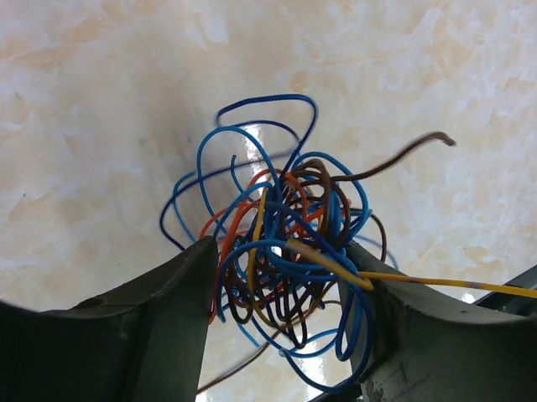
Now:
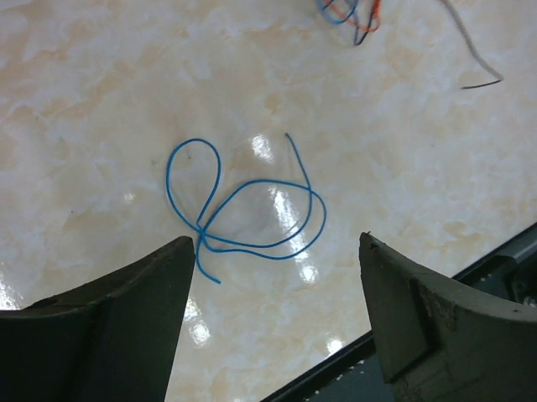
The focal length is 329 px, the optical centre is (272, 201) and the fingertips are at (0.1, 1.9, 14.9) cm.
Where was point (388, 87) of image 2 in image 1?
[429, 84]
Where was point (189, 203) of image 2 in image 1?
[182, 200]
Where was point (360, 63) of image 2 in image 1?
[404, 50]
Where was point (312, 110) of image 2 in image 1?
[343, 100]
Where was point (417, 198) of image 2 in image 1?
[443, 217]
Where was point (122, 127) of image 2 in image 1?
[105, 89]
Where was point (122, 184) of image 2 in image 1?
[97, 165]
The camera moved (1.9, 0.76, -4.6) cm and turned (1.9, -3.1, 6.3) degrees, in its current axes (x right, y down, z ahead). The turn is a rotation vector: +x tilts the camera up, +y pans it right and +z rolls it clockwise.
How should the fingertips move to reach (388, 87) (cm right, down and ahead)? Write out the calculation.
Same point in image 1: (429, 84)
Lens distortion: small
Corrected for the turn = (429, 84) rotated by (-1.9, 3.1, -6.3) degrees = (436, 76)
Parallax in x = 436 - 388 = 48 px
Pixels from centre = 436 - 272 = 164 px
Depth = (focal length * move right - pixels from centre * move ahead) / parallax = (329 * 1.9 - 164 * (-4.6)) / 48 = (625.1 - (-754.4)) / 48 = 1379.5 / 48 = 28.7 cm
Right of the camera = (x - centre x) * depth / focal length = (388 - 272) * 28.7 / 329 = 10.1 cm
Down from the camera = (y - centre y) * depth / focal length = (87 - 201) * 28.7 / 329 = -9.9 cm
Offset = (right, down, depth) - fingertips = (10.1, -9.9, 28.7) - (0.1, 1.9, 14.9) = (10.0, -11.8, 13.8) cm
Between the fingers? no
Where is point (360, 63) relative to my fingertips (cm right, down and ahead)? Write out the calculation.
Same point in image 1: (404, 50)
Lens distortion: small
Corrected for the turn = (404, 50) rotated by (-1.9, 3.1, -6.3) degrees = (406, 45)
Parallax in x = 406 - 360 = 46 px
Pixels from centre = 406 - 272 = 134 px
Depth = (focal length * move right - pixels from centre * move ahead) / parallax = (329 * 1.9 - 134 * (-4.6)) / 46 = (625.1 - (-616.4)) / 46 = 1241.5 / 46 = 27.0 cm
Right of the camera: about 7.3 cm
Down from the camera: about -11.5 cm
Offset = (right, down, depth) - fingertips = (7.3, -11.5, 27.0) - (0.1, 1.9, 14.9) = (7.2, -13.4, 12.1) cm
Between the fingers? no
